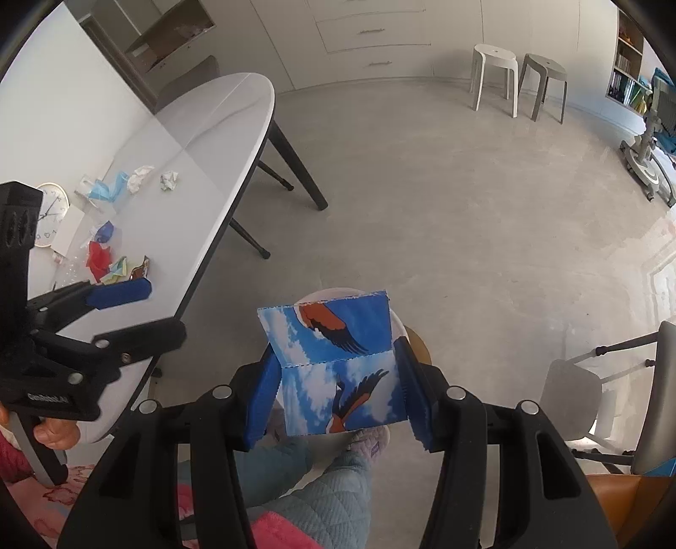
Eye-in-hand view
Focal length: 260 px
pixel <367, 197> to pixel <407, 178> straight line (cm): 22.3
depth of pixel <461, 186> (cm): 107.6
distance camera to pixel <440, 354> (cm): 84.7
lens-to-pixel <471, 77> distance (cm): 126.0
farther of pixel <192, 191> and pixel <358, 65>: pixel <358, 65>
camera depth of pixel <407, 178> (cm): 117.2
